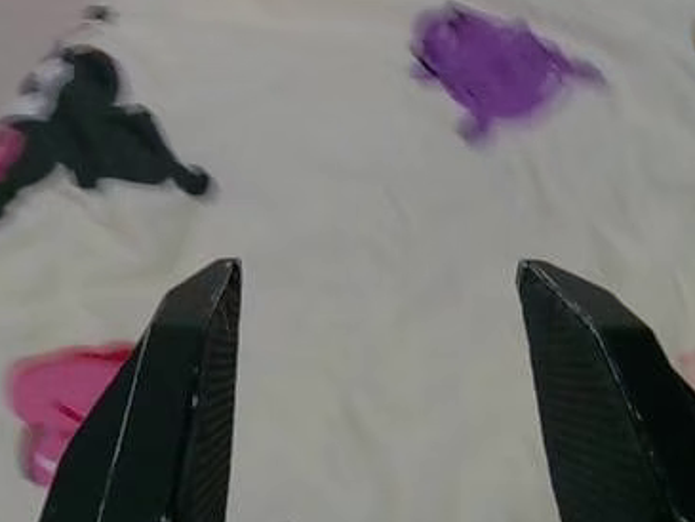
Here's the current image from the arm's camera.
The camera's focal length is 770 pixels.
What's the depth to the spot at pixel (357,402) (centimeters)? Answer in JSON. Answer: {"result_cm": 31.4}
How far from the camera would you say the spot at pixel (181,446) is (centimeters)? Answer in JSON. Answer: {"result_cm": 7.4}
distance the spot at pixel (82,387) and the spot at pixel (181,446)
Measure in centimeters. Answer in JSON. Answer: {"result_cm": 28.0}
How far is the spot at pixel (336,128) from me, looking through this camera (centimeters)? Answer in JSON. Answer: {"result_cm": 43.6}
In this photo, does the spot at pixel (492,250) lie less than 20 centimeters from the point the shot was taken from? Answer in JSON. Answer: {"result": false}
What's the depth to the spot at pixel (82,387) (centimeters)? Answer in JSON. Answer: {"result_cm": 33.4}
